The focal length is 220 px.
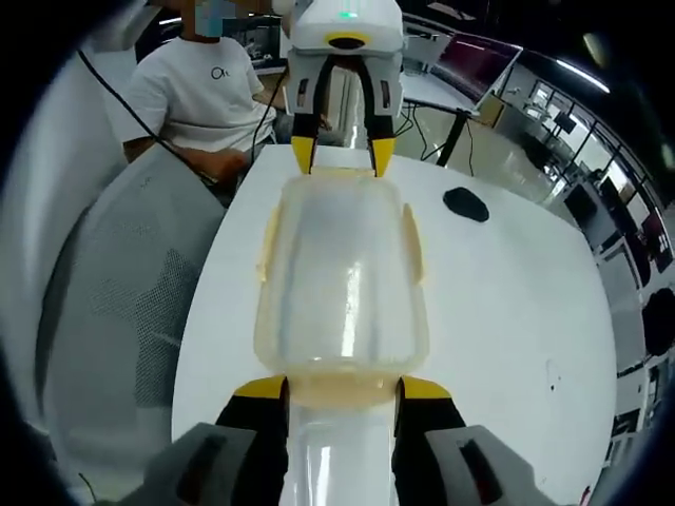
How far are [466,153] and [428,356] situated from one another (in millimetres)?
2616

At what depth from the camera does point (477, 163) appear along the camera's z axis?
6.228 feet

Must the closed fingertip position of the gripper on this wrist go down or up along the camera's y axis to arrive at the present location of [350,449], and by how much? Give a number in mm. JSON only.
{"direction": "down", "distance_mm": 143}

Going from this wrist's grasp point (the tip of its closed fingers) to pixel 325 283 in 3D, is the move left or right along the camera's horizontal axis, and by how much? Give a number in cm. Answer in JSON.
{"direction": "left", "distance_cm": 2.3}

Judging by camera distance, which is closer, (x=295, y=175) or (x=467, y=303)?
(x=467, y=303)

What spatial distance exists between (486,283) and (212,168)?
62.2cm

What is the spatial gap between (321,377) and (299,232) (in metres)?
0.134

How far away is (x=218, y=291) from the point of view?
10.31 inches

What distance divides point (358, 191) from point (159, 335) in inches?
12.27

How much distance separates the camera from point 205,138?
53.4 cm

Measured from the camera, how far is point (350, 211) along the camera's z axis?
0.209 metres

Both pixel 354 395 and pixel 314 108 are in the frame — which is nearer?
pixel 354 395

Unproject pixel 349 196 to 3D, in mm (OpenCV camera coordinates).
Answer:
(11, -72, 213)

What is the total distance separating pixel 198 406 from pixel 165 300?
5.81 inches

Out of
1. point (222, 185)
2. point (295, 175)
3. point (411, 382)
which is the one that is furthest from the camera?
point (222, 185)

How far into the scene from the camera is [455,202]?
370 millimetres

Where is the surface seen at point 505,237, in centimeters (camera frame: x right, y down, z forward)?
(34.5, -6.4, 36.3)

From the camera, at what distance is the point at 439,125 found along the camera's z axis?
2198 millimetres

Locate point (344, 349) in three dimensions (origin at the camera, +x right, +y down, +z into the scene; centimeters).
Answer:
(0.5, 6.5, 17.0)

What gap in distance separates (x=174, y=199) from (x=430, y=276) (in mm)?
386

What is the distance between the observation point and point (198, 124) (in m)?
0.487

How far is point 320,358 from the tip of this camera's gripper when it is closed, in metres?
0.050

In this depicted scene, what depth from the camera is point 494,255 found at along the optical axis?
33.5 cm

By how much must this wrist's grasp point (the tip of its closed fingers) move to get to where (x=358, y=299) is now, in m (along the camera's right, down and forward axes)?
(0.005, -0.029, 0.060)

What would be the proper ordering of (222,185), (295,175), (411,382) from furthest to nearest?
1. (222,185)
2. (295,175)
3. (411,382)

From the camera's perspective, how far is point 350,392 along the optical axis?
0.108 m

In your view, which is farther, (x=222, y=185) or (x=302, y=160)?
(x=222, y=185)
